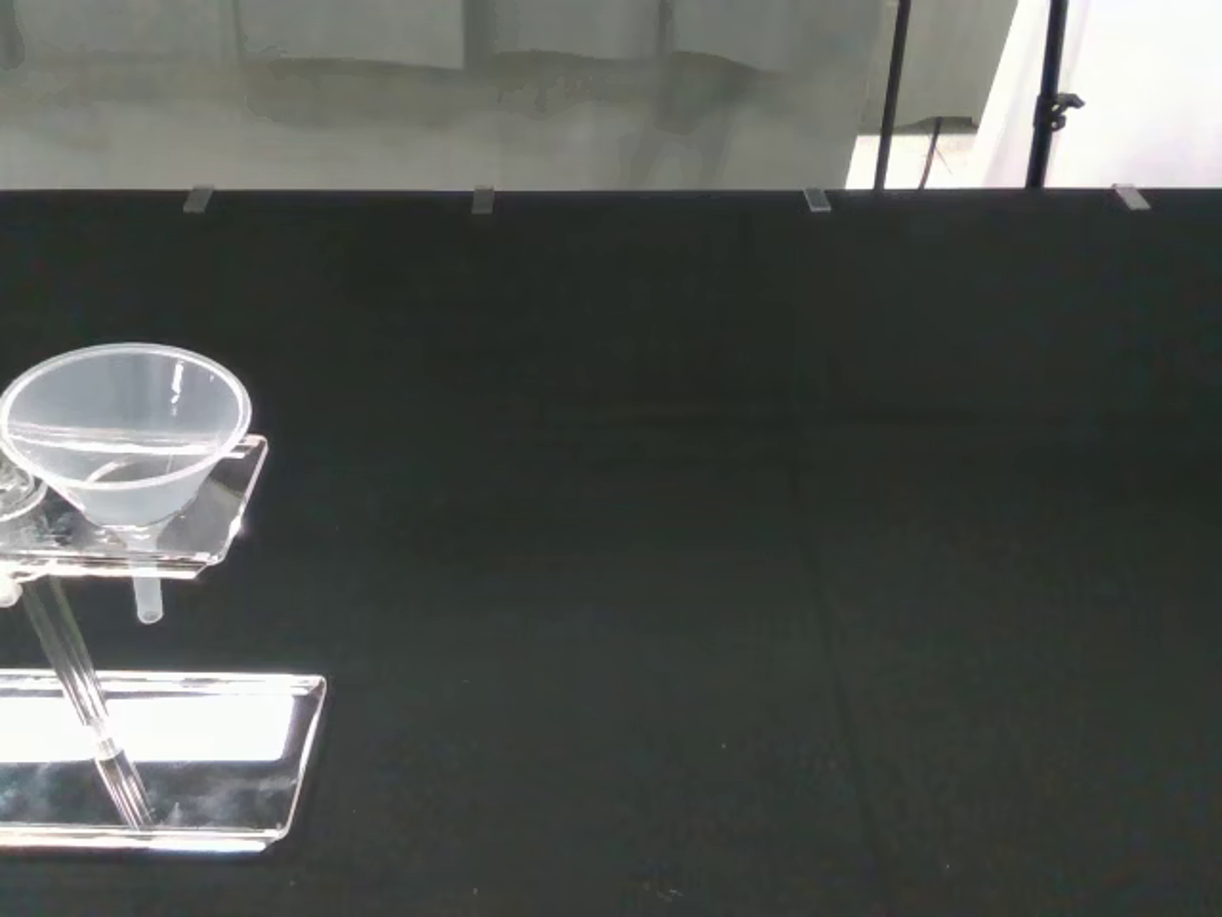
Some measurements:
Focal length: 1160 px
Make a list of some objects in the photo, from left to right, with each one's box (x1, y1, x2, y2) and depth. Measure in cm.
1. clear acrylic funnel stand: [0, 436, 327, 854], 58.2 cm
2. clear plastic funnel: [0, 344, 250, 544], 48.9 cm
3. black tripod stand: [1027, 0, 1085, 189], 121.0 cm

